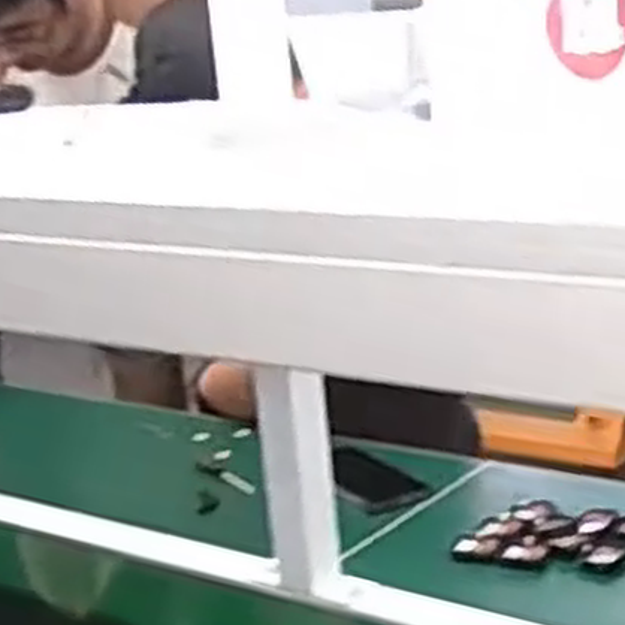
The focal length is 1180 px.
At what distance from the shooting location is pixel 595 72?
0.396 meters

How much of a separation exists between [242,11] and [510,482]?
1.880ft

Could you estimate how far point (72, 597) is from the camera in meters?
2.191

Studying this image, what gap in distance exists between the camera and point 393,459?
136.4 centimetres

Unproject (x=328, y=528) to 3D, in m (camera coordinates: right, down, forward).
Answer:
(0.015, 0.186, 1.025)

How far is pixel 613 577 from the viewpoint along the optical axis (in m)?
1.026

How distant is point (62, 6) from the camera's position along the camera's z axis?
1743mm

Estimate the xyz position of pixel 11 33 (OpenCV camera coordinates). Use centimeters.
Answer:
(-40.2, -37.9, 169.2)

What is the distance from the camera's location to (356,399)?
1.478 m

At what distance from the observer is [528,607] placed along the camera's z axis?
3.399ft

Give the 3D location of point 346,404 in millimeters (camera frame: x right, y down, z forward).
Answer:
(44, 113, 1454)

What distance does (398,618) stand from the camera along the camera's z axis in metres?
1.029

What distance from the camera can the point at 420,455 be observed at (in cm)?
142.8

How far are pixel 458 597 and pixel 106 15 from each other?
3.665ft
